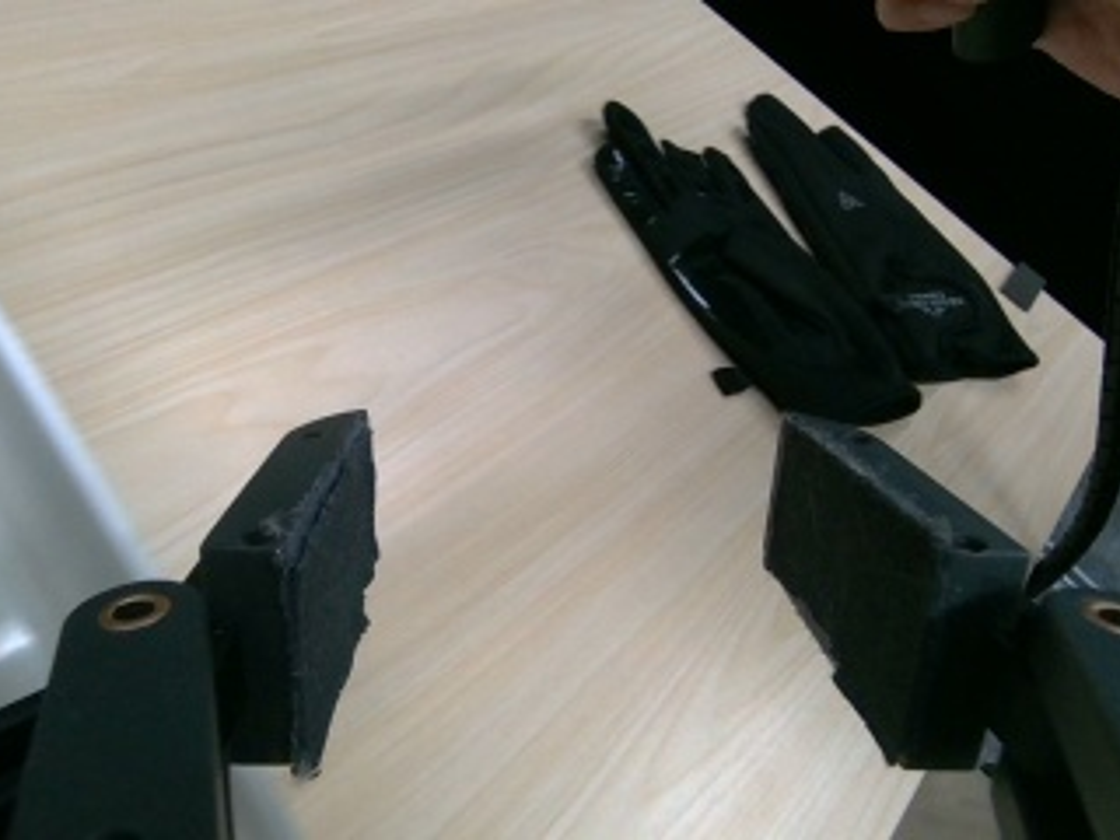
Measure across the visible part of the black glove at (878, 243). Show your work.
True span ≈ 21.4 cm
Endpoints: (763, 96), (984, 377)
Span in the image = √((984 - 763)² + (377 - 96)²) = 357 px
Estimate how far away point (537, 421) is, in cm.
30.0
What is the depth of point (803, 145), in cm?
45.2
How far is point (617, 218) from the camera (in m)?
0.384
